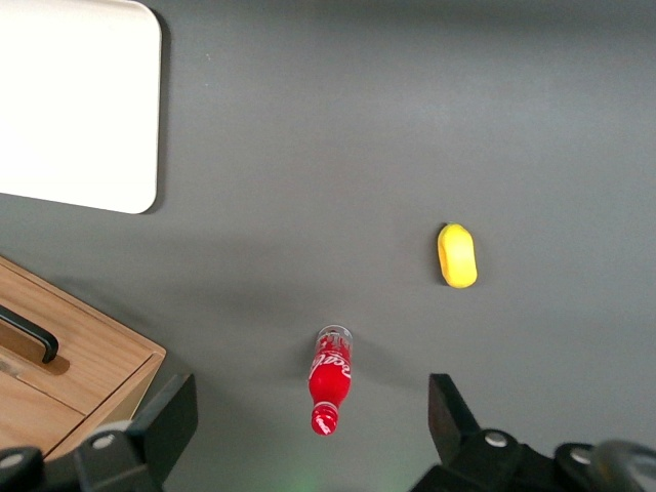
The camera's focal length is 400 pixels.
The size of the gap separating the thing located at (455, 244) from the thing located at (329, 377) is 0.157 m.
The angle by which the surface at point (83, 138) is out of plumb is 90 deg.
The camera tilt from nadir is 15 deg.
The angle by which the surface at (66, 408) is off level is 90 deg.
